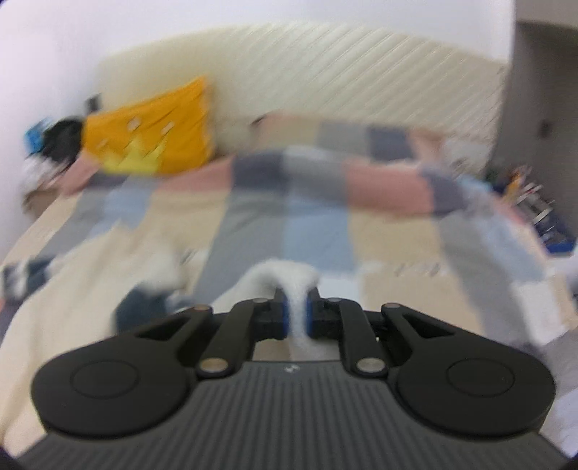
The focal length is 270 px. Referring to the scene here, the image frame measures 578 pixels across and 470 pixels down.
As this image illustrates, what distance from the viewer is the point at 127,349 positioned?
0.175 ft

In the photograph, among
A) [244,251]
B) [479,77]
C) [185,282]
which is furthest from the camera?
[479,77]

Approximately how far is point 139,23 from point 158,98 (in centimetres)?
45.8

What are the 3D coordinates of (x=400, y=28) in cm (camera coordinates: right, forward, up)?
(40.7, 75.7, 74.4)

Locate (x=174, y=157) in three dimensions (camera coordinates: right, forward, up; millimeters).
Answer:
(-425, 870, 239)

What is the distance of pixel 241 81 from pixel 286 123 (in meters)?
0.239

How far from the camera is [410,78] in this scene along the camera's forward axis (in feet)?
2.633

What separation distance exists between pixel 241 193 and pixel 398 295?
48.8 cm

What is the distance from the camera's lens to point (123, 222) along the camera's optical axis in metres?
0.673

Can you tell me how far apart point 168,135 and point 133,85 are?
0.358 m

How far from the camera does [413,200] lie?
673 millimetres

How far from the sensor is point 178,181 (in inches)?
32.18

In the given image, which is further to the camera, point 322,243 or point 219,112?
point 219,112

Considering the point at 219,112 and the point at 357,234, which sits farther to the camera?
the point at 219,112

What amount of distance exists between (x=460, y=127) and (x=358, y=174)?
56.7cm

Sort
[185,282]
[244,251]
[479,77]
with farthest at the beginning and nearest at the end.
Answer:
[479,77], [244,251], [185,282]

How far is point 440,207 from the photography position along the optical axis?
2.200ft

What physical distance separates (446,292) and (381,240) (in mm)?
207

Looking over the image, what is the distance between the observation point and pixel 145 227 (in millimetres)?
666

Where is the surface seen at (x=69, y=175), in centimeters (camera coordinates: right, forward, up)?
(-89.6, 77.9, 19.6)

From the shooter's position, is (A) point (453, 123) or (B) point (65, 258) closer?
(B) point (65, 258)

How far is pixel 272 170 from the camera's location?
74.0 centimetres

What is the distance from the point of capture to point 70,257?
0.556m
